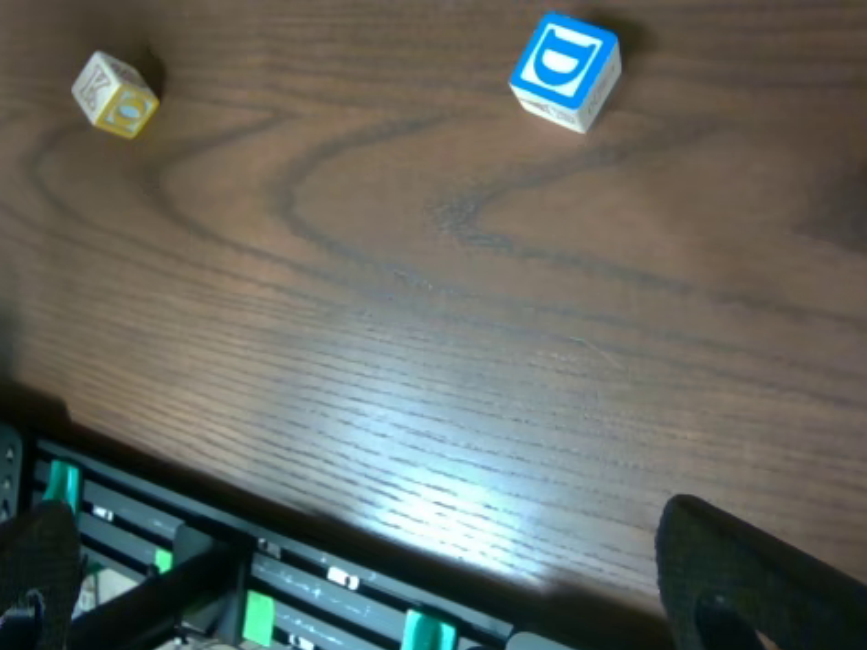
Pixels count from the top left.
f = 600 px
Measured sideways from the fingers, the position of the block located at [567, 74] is 2.9 inches to the right.
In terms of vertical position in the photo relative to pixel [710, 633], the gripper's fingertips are further up.
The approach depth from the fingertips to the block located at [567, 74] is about 6.4 inches.
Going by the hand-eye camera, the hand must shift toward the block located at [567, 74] up.
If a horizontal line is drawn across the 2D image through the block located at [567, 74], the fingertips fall below it.
